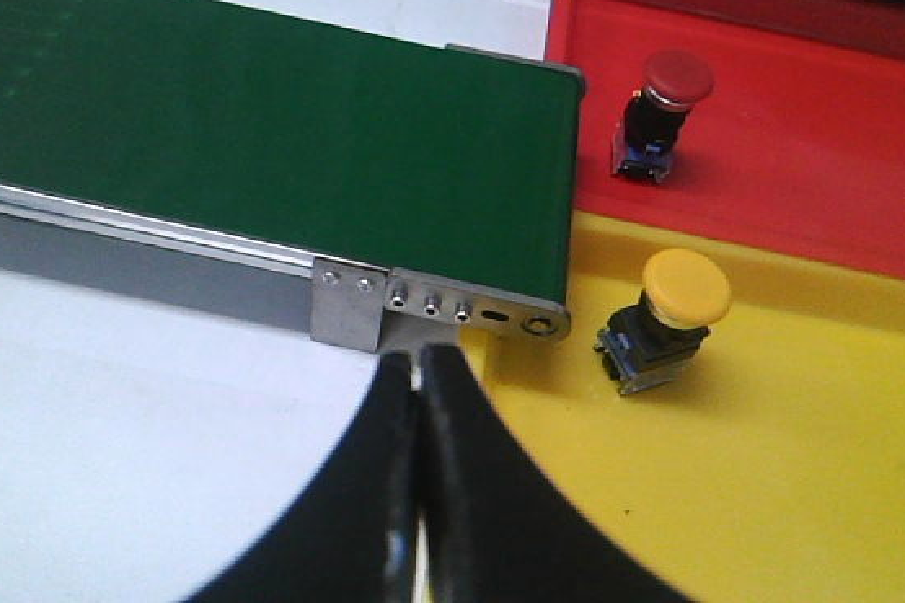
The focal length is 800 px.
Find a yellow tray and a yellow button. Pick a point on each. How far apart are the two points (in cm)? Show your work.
Yellow tray: pixel (776, 473), depth ~ 37.5 cm
Yellow button: pixel (687, 286), depth ~ 34.5 cm
Gap in the image plane ~ 10.4 cm
Depth gap = 37.5 - 34.5 = 3.0 cm
Straight-line distance = sqrt(gap in the image plane**2 + depth gap**2) = sqrt(10.4**2 + 3.0**2) = 10.8 cm
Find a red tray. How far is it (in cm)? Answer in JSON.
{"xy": [809, 158], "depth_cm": 51.0}
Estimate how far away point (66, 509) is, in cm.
33.2
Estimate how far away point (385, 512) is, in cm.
7.5
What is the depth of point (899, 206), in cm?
49.1
